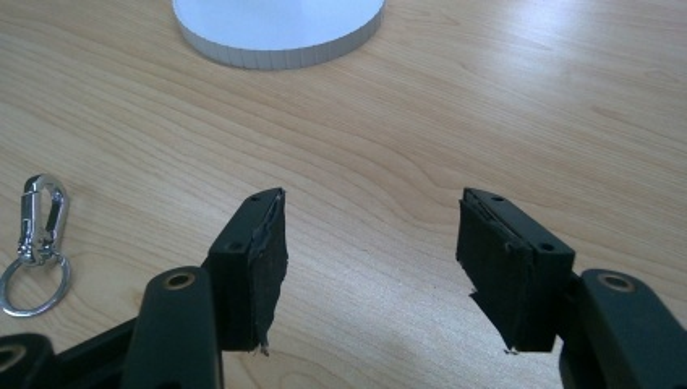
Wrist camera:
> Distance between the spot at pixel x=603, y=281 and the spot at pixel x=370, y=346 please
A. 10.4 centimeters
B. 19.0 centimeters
A. 10.4 centimeters
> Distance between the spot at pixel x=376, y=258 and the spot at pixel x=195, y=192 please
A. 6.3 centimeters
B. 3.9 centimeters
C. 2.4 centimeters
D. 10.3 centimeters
D. 10.3 centimeters
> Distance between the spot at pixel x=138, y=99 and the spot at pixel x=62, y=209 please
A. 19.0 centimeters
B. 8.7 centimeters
B. 8.7 centimeters
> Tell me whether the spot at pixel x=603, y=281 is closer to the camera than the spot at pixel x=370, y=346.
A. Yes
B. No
A. Yes
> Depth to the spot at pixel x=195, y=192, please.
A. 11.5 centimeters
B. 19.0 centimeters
B. 19.0 centimeters
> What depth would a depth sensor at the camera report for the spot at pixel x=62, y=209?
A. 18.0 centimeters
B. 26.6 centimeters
A. 18.0 centimeters
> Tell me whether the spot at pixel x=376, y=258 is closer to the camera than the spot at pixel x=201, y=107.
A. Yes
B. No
A. Yes
